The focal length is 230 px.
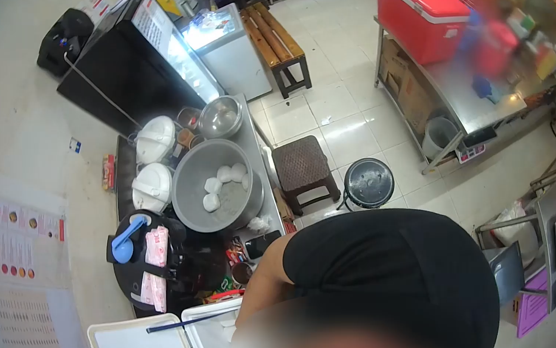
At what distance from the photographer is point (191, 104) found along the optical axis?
3.625ft

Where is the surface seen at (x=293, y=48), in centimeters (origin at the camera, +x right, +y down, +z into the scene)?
(11.5, -99.0, 160.8)

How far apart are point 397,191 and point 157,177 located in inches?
59.35

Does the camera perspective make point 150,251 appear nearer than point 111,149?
Yes

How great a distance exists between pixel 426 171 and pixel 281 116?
125.4 centimetres

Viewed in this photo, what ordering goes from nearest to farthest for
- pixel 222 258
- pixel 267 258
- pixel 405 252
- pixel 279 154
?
pixel 405 252, pixel 267 258, pixel 222 258, pixel 279 154

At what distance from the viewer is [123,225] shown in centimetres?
70.5

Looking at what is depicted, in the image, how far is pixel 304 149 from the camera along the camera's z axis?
4.162 feet

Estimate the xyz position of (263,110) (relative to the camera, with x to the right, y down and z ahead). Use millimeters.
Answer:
(-129, -571, 1994)

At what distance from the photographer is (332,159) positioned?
1.707 metres

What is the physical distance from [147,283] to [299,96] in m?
1.832

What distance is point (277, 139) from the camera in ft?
6.097

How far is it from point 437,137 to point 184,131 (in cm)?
166.1

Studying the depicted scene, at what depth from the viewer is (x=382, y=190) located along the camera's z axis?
3.646ft

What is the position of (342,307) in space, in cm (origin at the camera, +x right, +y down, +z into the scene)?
(5.3, 11.1, 16.1)

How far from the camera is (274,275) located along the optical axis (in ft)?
1.260

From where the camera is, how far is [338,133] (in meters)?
1.782

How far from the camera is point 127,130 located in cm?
229.5

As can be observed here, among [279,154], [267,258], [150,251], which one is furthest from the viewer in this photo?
[279,154]

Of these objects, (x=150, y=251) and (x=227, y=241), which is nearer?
(x=150, y=251)

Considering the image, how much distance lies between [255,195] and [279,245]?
0.545 m

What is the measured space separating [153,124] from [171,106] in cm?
15.2

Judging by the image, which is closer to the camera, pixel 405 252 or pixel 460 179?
pixel 405 252
